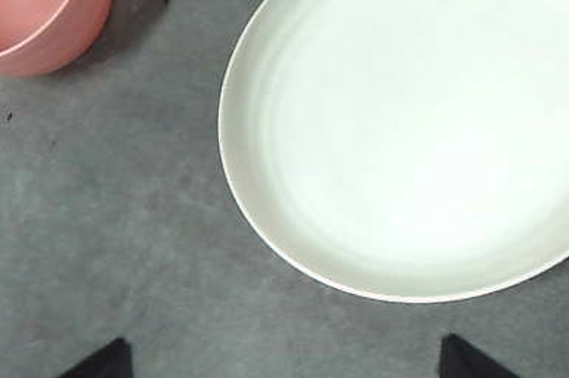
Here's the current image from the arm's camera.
(1) If a marble started at the white plate @ (444, 98) and rolled straight toward the right edge of the photo, would it cross the photo's centre line?
Solution: no
(2) To tow the white plate @ (444, 98) toward the nearer side edge of the picture, do you pull it left?
Solution: no
